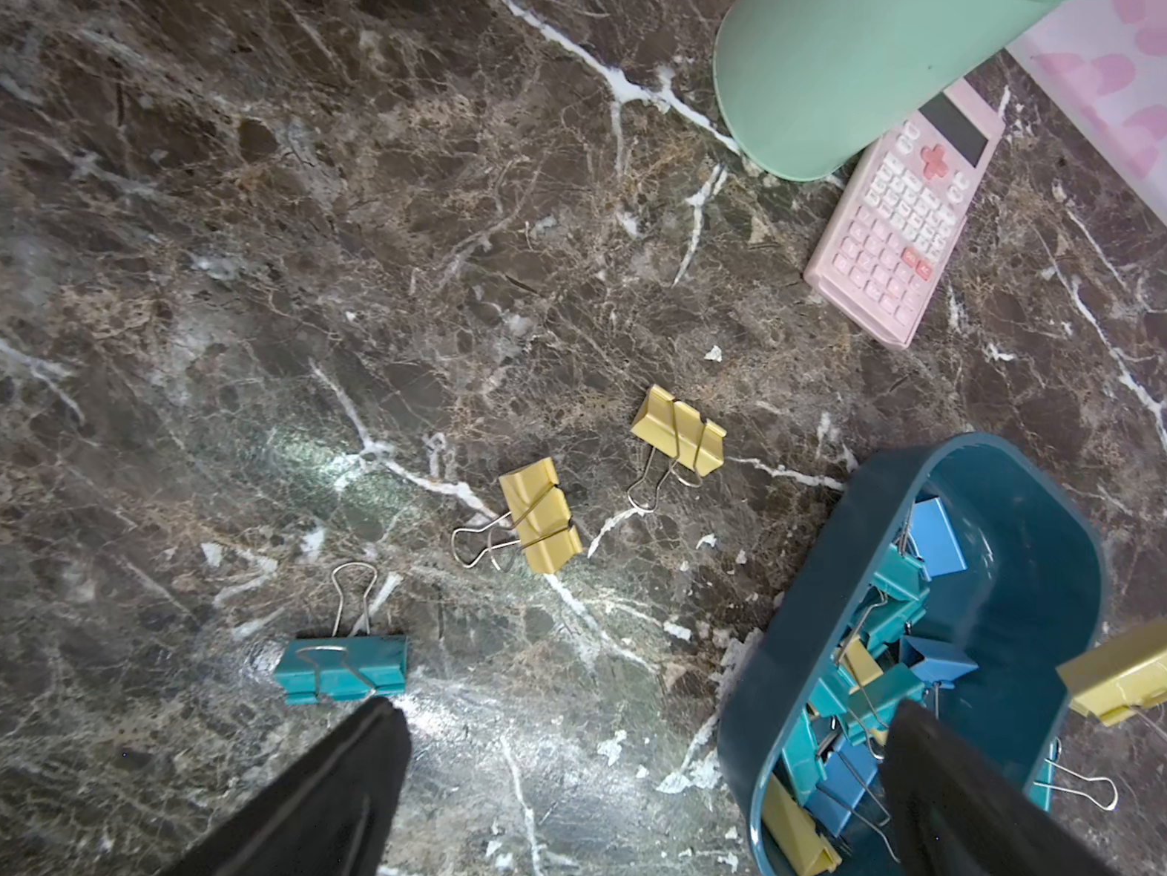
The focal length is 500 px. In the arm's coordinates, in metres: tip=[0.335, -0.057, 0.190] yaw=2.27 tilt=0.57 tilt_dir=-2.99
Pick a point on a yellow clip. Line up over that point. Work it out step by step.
Yellow clip: pixel (1129, 673)
Spot straight below the gripper: (540, 558)
Error right in the image ≈ 0.250 m
Error up in the image ≈ -0.047 m
Image right, in the arm's axes = (cos(yaw), sin(yaw)) = (cos(2.27), sin(2.27)) = (-0.644, 0.765)
Image up, in the arm's axes = (-sin(yaw), cos(yaw)) = (-0.765, -0.644)
Move = error right × image right + error up × image up = 0.250 × (-0.644, 0.765) + (-0.047) × (-0.765, -0.644) = (-0.125, 0.222) m
New position = tip + move = (0.335, -0.057) + (-0.125, 0.222) = (0.210, 0.165) m
Distance to move = √((-0.125)² + 0.222²) = 0.255 m
Lined up already (within 0.02 m)? 0.255 ≥ 0.02, so no
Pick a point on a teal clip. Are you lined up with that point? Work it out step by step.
Teal clip: pixel (798, 775)
Spot straight below the gripper: (540, 558)
Error right in the image ≈ 0.146 m
Error up in the image ≈ -0.127 m
Image right, in the arm's axes = (cos(yaw), sin(yaw)) = (cos(2.27), sin(2.27)) = (-0.644, 0.765)
Image up, in the arm's axes = (-sin(yaw), cos(yaw)) = (-0.765, -0.644)
Move = error right × image right + error up × image up = 0.146 × (-0.644, 0.765) + (-0.127) × (-0.765, -0.644) = (0.003, 0.193) m
New position = tip + move = (0.335, -0.057) + (0.003, 0.193) = (0.338, 0.136) m
Distance to move = √(0.003² + 0.193²) = 0.193 m
Lined up (within 0.02 m)? 0.193 ≥ 0.02, so no
